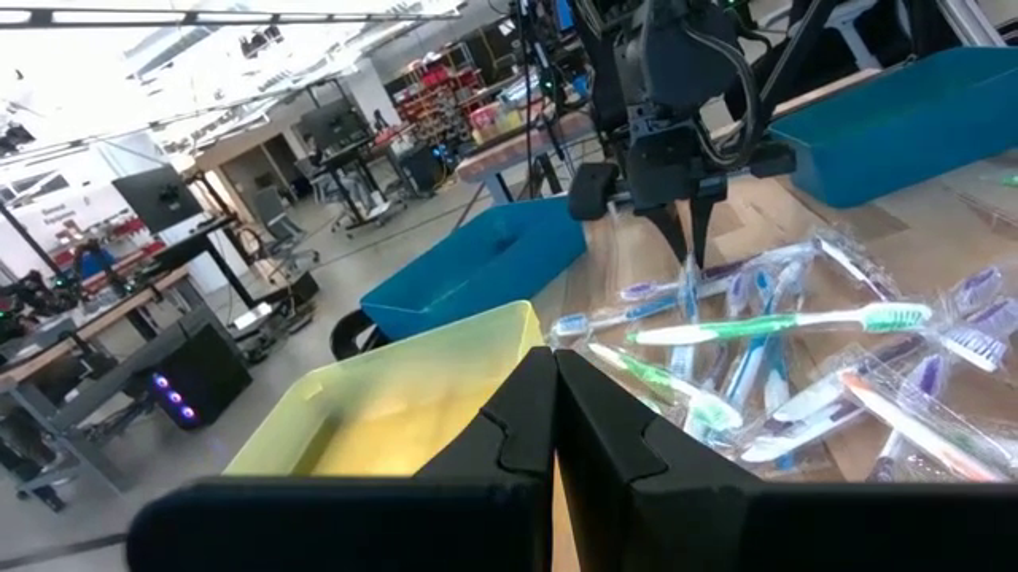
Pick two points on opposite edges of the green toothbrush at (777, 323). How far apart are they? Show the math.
Actual size ≈ 21.1 cm
Edge pixels: (633, 333), (933, 313)
Apparent size = sqrt((933 - 633)^2 + (333 - 313)^2) = 301 px
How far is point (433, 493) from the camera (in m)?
0.04
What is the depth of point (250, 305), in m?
4.68
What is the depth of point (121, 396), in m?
3.38
